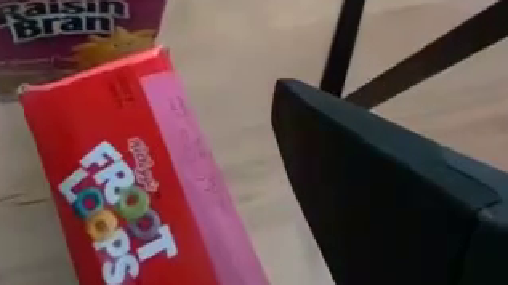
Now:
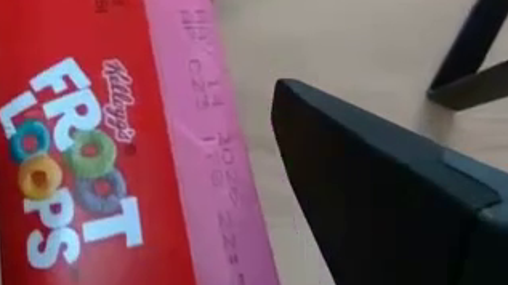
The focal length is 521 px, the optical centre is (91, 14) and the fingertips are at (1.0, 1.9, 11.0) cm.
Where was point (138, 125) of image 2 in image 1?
[159, 178]
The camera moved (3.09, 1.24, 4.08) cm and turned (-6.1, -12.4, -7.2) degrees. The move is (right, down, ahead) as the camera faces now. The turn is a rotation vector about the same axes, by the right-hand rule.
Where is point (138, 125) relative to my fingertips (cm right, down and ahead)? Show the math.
Same point in image 1: (159, 178)
Lens distortion: small
Corrected for the turn = (159, 178) rotated by (6.1, 12.4, 7.2) degrees = (256, 140)
Parallax in x = 256 - 138 = 118 px
Pixels from centre = 256 - 91 = 165 px
Depth = (focal length * move right - pixels from centre * move ahead) / parallax = (521 * 3.09 - 165 * 4.08) / 118 = (1609.89 - 673.2) / 118 = 936.69 / 118 = 7.9 cm
Right of the camera = (x - centre x) * depth / focal length = (138 - 91) * 7.9 / 521 = 0.7 cm
Down from the camera = (y - centre y) * depth / focal length = (125 - 14) * 7.9 / 521 = 1.7 cm
From the fingertips = (right, down, depth) - fingertips = (0.7, 1.7, 7.9) - (1.0, 1.9, 11.0) = (-0.3, -0.2, -3.1) cm
If I closed now, would that point be between the fingertips? maybe
